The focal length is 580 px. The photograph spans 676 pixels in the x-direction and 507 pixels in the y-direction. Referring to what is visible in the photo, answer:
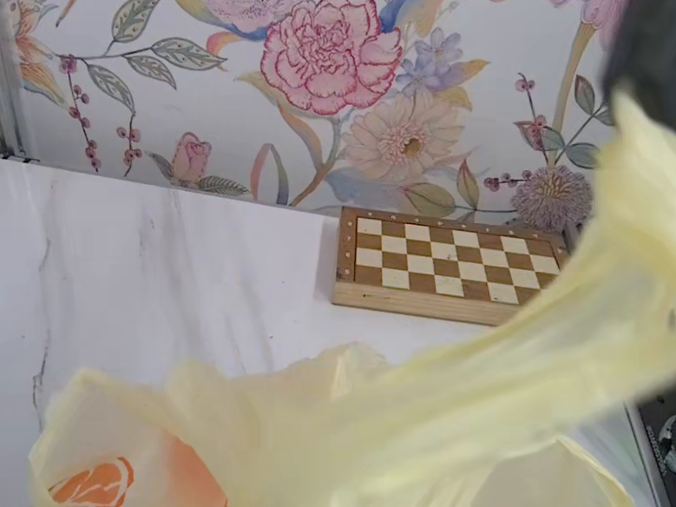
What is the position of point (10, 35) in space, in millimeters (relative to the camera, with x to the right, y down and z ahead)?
(-407, -254, 687)

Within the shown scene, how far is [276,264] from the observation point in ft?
2.007

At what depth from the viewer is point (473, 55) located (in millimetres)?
646

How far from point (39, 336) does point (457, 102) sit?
494 millimetres

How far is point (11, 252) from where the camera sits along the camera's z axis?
1.874 feet

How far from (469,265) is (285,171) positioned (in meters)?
0.274

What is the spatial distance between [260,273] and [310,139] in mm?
201

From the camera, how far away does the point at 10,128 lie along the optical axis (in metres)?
0.745

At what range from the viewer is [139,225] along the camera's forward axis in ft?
2.066

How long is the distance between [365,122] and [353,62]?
0.070 m

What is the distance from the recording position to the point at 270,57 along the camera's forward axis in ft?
2.199

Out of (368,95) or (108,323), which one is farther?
(368,95)

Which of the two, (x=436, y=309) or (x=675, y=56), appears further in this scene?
(x=436, y=309)

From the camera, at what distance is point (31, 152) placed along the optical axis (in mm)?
779

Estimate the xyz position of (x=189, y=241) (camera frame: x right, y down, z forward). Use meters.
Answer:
(-0.162, -0.013, 0.620)

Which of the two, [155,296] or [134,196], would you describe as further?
[134,196]

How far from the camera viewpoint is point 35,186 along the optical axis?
662mm

